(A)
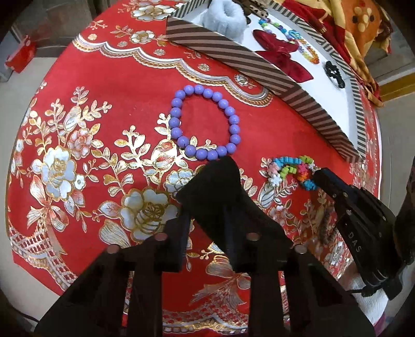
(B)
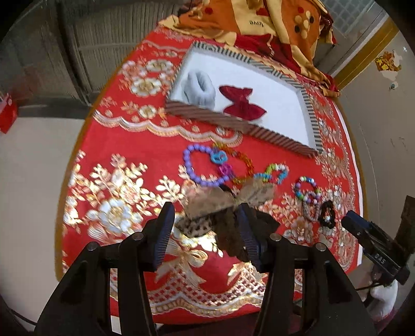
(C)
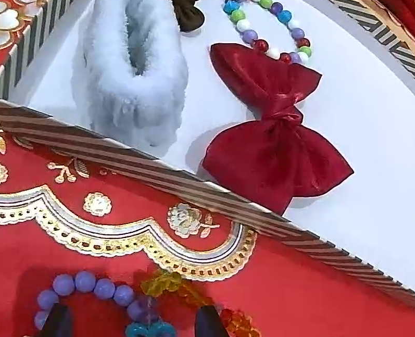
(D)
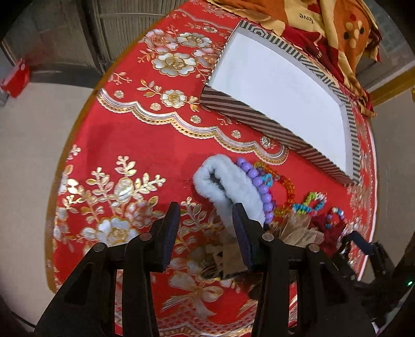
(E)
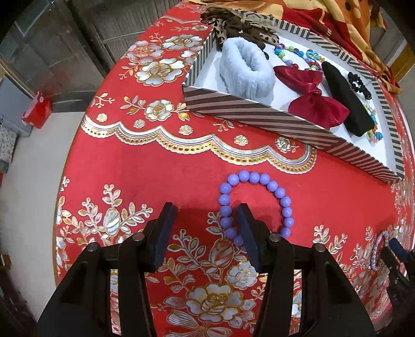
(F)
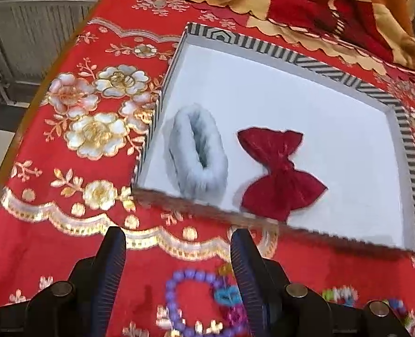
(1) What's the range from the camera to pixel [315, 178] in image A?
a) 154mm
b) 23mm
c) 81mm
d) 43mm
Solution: a)
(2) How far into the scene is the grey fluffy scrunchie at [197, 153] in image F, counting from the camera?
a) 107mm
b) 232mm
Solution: b)
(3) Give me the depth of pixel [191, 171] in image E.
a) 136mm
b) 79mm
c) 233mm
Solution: a)
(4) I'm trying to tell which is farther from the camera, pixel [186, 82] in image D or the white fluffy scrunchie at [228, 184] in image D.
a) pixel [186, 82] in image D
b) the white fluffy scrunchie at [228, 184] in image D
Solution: a)
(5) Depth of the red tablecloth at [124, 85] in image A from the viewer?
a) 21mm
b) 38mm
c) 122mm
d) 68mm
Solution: c)
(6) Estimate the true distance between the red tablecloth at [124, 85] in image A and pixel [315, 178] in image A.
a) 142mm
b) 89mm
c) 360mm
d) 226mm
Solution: d)
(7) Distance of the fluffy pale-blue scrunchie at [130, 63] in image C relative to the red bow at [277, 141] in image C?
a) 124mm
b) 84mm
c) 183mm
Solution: b)
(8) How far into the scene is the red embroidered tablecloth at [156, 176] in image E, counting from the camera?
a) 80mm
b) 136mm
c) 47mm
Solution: b)
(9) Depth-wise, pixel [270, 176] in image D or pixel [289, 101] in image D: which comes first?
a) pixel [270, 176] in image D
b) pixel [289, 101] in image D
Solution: a)
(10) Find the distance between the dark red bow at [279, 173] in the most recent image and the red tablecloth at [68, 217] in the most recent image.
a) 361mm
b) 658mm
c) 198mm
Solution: c)
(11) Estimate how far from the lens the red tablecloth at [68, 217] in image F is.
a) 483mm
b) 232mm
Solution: b)
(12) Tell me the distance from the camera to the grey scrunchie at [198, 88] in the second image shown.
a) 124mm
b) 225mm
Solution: b)
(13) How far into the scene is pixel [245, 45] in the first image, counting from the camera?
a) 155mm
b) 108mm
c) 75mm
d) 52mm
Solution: a)
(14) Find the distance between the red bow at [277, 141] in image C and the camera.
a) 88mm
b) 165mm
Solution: b)
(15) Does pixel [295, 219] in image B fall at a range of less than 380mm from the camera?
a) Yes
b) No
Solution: a)
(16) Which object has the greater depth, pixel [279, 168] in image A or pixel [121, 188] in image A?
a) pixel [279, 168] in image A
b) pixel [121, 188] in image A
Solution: a)
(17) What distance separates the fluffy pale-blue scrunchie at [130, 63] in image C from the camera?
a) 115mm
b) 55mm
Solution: a)
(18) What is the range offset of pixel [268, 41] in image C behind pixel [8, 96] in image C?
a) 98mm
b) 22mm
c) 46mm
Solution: a)
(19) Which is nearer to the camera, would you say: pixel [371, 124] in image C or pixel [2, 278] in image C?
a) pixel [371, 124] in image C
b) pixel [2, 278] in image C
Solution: b)
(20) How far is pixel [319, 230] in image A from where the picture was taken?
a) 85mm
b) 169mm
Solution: b)
